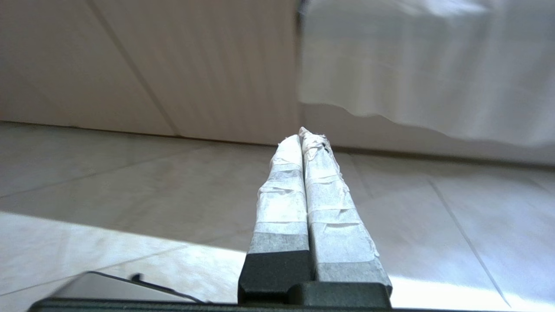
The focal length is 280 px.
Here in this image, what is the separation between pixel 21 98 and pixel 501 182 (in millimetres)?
1550

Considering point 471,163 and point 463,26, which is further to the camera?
point 471,163

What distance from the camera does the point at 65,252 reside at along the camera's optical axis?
0.823 metres

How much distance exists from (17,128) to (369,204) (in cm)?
141.0

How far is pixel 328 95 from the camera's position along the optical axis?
68.0 centimetres

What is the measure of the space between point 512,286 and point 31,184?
4.894 ft

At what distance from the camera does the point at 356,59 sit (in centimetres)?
58.9

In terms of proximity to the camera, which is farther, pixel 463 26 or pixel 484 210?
pixel 484 210

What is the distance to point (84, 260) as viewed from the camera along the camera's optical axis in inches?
31.63

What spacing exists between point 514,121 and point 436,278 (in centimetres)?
41.4

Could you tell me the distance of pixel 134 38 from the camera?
624 millimetres

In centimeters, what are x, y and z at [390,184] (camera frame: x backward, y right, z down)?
(-83.6, 33.6, 8.1)

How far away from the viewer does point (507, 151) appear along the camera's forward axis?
0.762 meters

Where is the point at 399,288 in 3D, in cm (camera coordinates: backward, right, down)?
(-68.3, 29.9, 32.4)

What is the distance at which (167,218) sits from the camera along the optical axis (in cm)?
85.1

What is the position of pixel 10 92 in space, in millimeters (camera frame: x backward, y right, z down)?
(-908, -886, -215)

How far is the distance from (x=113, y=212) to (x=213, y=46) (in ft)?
2.069

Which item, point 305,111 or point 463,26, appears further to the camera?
point 305,111

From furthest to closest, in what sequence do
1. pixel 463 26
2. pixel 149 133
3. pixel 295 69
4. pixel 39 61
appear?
pixel 149 133, pixel 39 61, pixel 295 69, pixel 463 26

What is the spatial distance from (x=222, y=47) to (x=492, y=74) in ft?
1.834

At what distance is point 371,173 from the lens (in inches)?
34.01

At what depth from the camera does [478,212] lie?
2.514 feet

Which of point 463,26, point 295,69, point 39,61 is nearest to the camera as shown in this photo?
point 463,26
